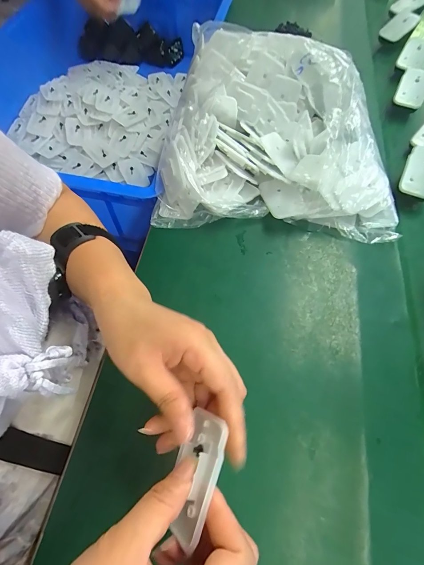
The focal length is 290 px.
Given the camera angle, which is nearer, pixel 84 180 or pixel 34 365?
pixel 34 365

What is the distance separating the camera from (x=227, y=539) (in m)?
0.147

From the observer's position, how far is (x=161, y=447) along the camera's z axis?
20.2cm

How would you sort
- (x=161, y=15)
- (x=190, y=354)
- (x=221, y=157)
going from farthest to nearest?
(x=161, y=15) → (x=221, y=157) → (x=190, y=354)

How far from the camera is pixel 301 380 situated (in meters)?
0.273

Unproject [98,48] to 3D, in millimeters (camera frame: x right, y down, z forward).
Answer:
(-262, -542, 665)

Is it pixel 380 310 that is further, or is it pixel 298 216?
pixel 298 216

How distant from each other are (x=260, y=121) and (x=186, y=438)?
0.388 metres

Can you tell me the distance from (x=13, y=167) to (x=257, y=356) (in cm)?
27.4

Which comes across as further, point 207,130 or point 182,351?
point 207,130

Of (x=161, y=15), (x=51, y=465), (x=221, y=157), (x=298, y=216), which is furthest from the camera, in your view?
(x=161, y=15)

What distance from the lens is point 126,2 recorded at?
1.778ft

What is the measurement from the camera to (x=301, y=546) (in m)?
0.217

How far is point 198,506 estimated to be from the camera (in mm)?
168

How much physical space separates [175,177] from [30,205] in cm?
15.9

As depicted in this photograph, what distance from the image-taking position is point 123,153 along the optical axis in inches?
22.02

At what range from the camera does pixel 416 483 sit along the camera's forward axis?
0.232 m

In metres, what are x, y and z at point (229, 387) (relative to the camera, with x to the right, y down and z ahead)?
(0.011, 0.066, 0.180)

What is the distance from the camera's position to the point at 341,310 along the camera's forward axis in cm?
29.9

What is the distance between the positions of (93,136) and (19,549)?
60.4 centimetres

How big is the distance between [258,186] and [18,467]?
1.246ft

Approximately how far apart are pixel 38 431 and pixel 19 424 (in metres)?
0.017

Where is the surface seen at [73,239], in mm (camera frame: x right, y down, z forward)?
(-127, -40, 264)
